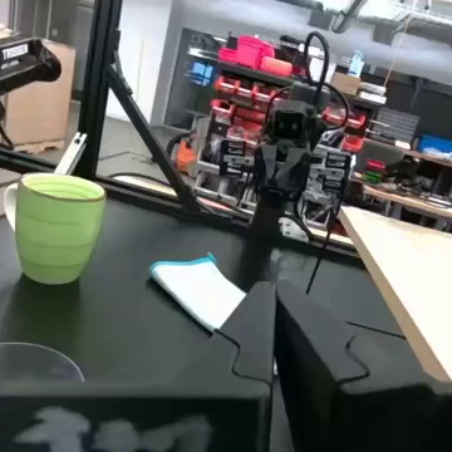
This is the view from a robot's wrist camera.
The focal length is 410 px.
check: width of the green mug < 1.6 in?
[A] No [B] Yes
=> [A] No
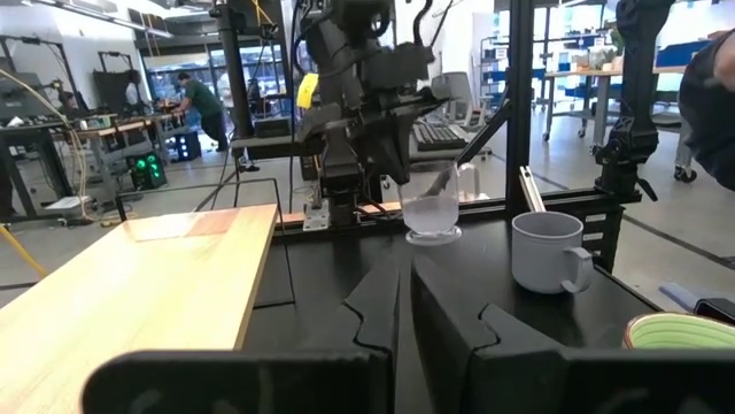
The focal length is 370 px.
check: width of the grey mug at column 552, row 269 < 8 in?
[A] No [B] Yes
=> [B] Yes
